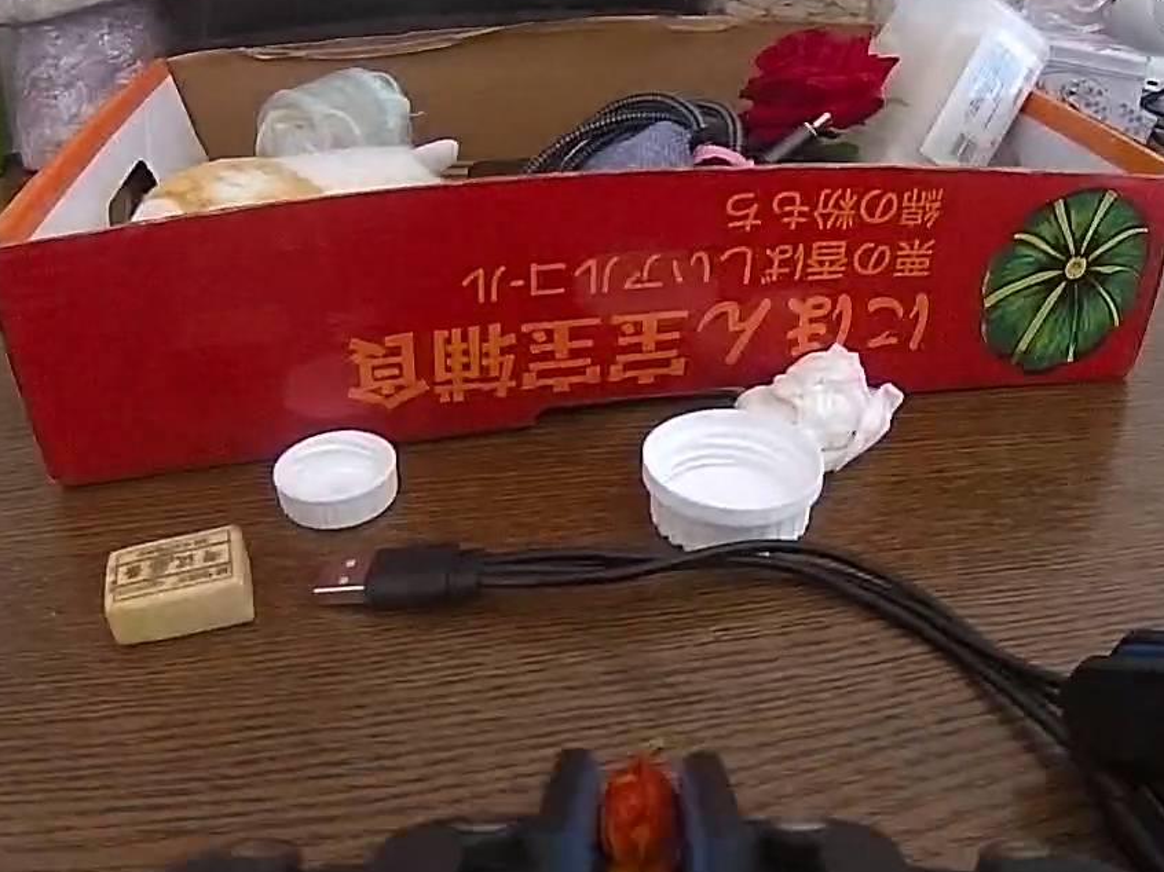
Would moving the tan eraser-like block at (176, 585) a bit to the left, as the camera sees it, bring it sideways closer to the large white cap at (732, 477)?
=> no
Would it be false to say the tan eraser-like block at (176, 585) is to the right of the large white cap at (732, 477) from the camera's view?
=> yes
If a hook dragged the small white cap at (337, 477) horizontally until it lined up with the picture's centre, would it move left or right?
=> right
